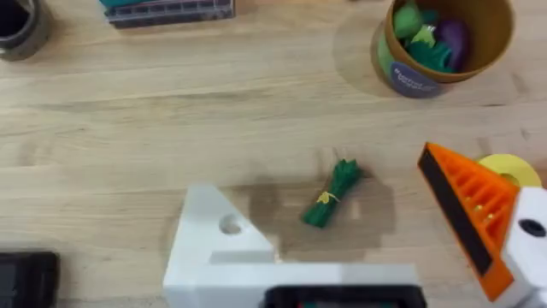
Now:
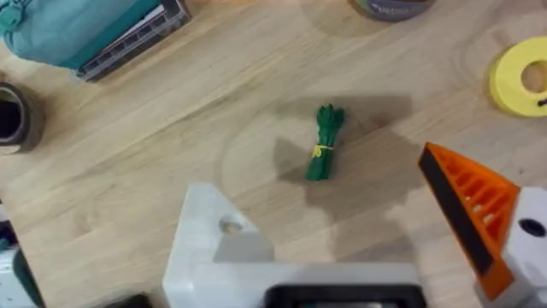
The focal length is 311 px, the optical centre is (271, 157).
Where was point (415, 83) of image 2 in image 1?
[405, 153]
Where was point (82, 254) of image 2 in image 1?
[12, 184]
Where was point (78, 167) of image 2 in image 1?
[55, 96]
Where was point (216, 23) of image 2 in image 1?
[253, 30]
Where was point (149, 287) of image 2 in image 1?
[67, 248]
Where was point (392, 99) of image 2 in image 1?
[381, 158]
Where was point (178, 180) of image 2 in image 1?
[152, 150]
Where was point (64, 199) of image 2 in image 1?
[23, 121]
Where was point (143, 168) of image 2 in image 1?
[122, 124]
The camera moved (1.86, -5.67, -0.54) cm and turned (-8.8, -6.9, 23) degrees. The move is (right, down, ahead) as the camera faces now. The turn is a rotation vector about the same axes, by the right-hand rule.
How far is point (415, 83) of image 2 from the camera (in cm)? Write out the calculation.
Match in image 1: (405, 153)
Lens distortion: small
Without the rotation = (405, 153) rotated by (8.8, 6.9, -23) degrees = (432, 39)
Parallax in y = 39 - 83 = -44 px
Pixels from centre = 39 - 157 = -118 px
Depth = (focal length * move down - pixels from centre * move ahead) / parallax = (311 * (-5.67) - (-118) * (-0.54)) / (-44) = (-1763.37 - 63.72) / (-44) = -1827.09 / (-44) = 41.5 cm
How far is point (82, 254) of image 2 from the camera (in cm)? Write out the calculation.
Match in image 1: (12, 184)
Lens distortion: small
Without the rotation = (12, 184) rotated by (8.8, 6.9, -23) degrees = (92, 219)
Parallax in y = 219 - 254 = -35 px
Pixels from centre = 219 - 157 = 62 px
Depth = (focal length * move down - pixels from centre * move ahead) / parallax = (311 * (-5.67) - 62 * (-0.54)) / (-35) = (-1763.37 - (-33.48)) / (-35) = -1729.89 / (-35) = 49.4 cm
